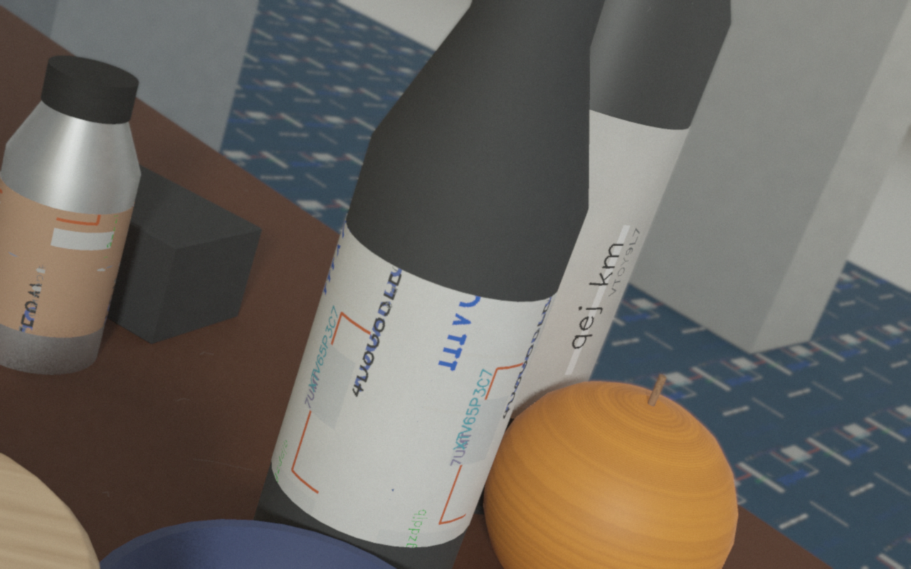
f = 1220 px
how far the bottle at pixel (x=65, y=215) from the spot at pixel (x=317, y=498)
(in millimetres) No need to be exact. ~147mm
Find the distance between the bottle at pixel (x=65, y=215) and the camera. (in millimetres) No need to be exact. ~406mm
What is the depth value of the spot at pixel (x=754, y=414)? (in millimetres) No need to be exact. ~2882mm
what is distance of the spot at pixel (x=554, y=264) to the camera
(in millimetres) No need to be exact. ~309mm
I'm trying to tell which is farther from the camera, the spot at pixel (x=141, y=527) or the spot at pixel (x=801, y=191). The spot at pixel (x=801, y=191)
